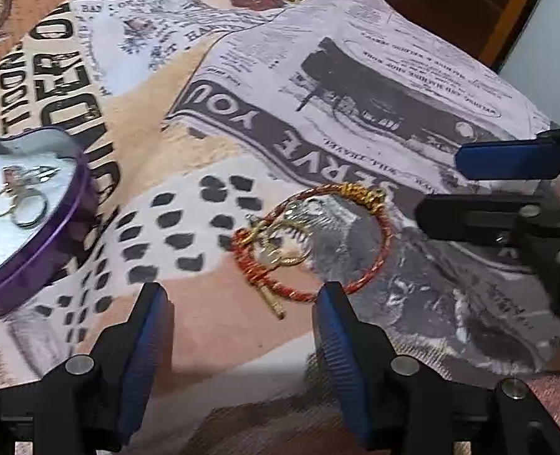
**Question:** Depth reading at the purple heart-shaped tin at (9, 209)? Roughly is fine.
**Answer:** 6 inches

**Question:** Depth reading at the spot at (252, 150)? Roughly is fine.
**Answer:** 7 inches

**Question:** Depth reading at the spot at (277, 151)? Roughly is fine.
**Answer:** 7 inches

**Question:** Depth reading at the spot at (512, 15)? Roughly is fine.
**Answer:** 34 inches

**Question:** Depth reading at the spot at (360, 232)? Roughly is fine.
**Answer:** 6 inches

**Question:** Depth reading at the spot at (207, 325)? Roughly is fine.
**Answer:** 5 inches

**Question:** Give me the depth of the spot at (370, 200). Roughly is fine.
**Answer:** 7 inches

